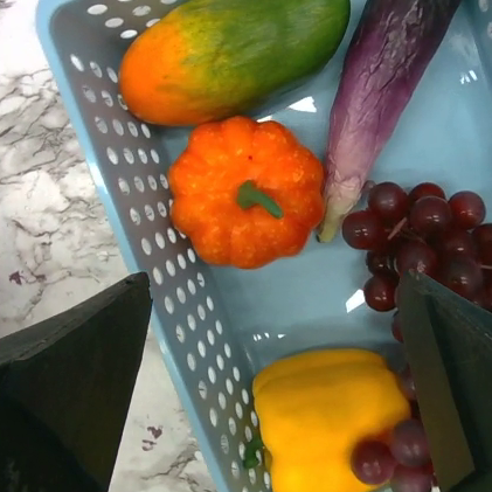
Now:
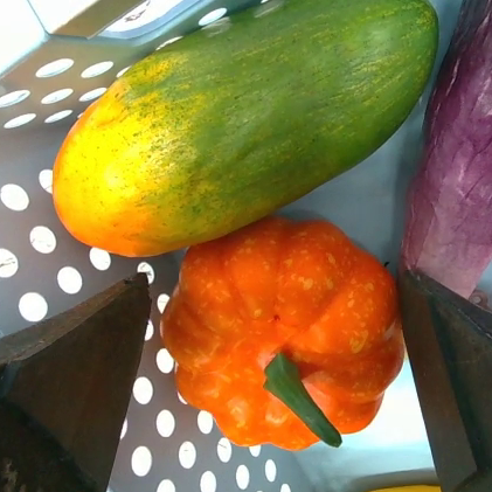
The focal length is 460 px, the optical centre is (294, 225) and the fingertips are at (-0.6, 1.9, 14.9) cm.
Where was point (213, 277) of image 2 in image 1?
[213, 130]
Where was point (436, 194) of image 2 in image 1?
[349, 100]
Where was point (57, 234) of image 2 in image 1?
[113, 100]
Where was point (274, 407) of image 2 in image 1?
[239, 220]
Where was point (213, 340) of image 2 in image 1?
[207, 170]
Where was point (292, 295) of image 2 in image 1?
[261, 142]
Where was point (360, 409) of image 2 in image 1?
[294, 224]
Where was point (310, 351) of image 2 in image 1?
[267, 179]
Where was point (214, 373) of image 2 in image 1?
[204, 193]
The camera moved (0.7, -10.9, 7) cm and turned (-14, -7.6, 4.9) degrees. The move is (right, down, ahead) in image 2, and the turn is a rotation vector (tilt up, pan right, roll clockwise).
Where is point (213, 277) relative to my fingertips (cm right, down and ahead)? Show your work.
In image 1: (213, 130)
Lens distortion: small
Corrected for the turn = (213, 130) rotated by (14, 7.6, -4.9) degrees = (258, 12)
Parallax in y = 12 - 277 = -265 px
Pixels from centre = 12 - 225 = -213 px
Depth = (focal length * move down - pixels from centre * move ahead) / parallax = (460 * (-10.9) - (-213) * 7) / (-265) = (-5014 - (-1491)) / (-265) = -3523 / (-265) = 13.3 cm
Right of the camera = (x - centre x) * depth / focal length = (213 - 294) * 13.3 / 460 = -2.3 cm
Down from the camera = (y - centre y) * depth / focal length = (277 - 225) * 13.3 / 460 = 1.5 cm
From the fingertips = (right, down, depth) - fingertips = (-2.3, 1.5, 13.3) - (-0.6, 1.9, 14.9) = (-1.7, -0.4, -1.6) cm
If I closed now, would that point be between the fingertips? maybe
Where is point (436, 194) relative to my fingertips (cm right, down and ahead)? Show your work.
In image 1: (349, 100)
Lens distortion: small
Corrected for the turn = (349, 100) rotated by (14, 7.6, -4.9) degrees = (404, -45)
Parallax in y = -45 - 194 = -239 px
Pixels from centre = -45 - 225 = -270 px
Depth = (focal length * move down - pixels from centre * move ahead) / parallax = (460 * (-10.9) - (-270) * 7) / (-239) = (-5014 - (-1890)) / (-239) = -3124 / (-239) = 13.1 cm
Right of the camera = (x - centre x) * depth / focal length = (436 - 294) * 13.1 / 460 = 4.0 cm
Down from the camera = (y - centre y) * depth / focal length = (194 - 225) * 13.1 / 460 = -0.9 cm
From the fingertips = (right, down, depth) - fingertips = (4.0, -0.9, 13.1) - (-0.6, 1.9, 14.9) = (4.6, -2.8, -1.8) cm
If I closed now, would that point be between the fingertips? no
